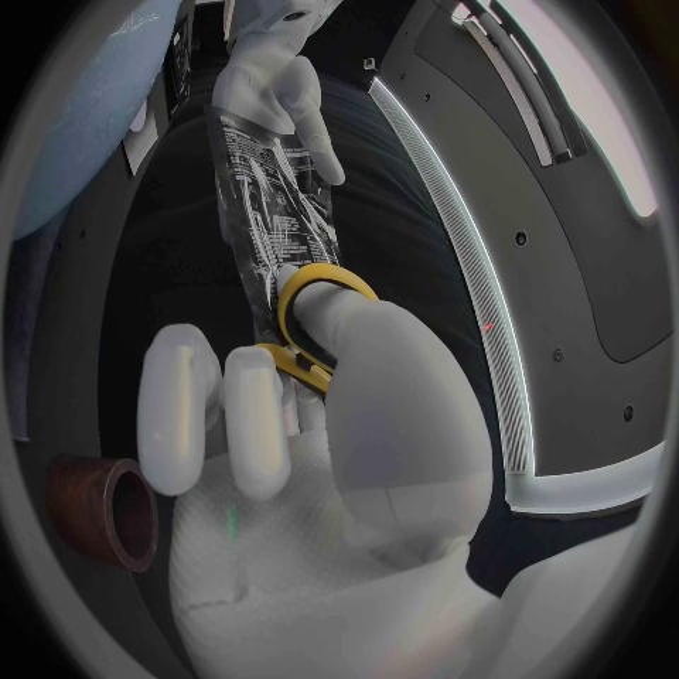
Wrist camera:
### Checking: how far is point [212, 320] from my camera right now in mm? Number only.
503

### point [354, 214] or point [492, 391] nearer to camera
point [354, 214]

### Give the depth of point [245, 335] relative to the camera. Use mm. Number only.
535

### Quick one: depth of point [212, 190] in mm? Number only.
589

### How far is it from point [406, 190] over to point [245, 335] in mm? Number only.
1390

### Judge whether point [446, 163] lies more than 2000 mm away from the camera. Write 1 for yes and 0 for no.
0

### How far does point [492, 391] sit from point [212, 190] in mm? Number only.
1843

